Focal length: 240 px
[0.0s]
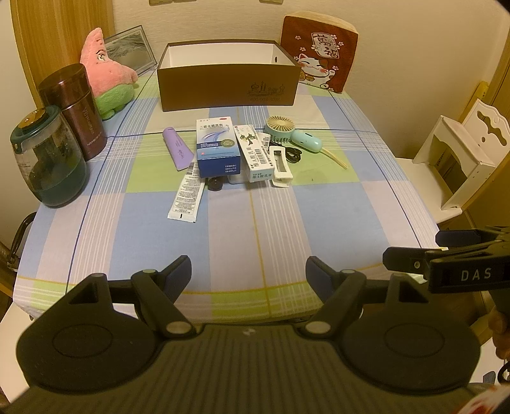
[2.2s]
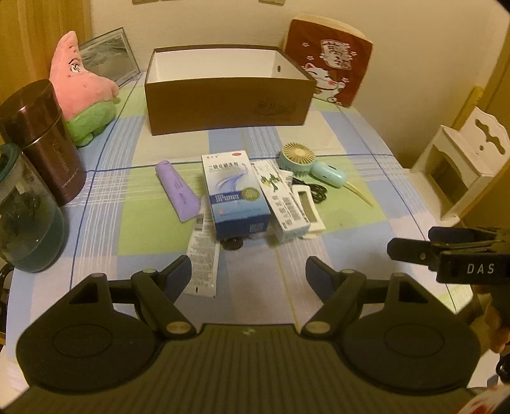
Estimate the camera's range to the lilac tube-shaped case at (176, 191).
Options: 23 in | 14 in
14 in
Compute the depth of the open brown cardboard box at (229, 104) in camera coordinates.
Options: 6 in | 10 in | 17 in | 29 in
17 in
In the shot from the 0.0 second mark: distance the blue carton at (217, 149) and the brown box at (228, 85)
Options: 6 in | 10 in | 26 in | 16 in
10 in
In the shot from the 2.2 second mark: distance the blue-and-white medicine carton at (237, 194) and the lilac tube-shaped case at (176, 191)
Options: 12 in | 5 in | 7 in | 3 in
5 in
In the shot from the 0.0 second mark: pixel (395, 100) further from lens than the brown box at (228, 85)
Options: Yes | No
Yes
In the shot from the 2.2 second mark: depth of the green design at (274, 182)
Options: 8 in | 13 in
13 in
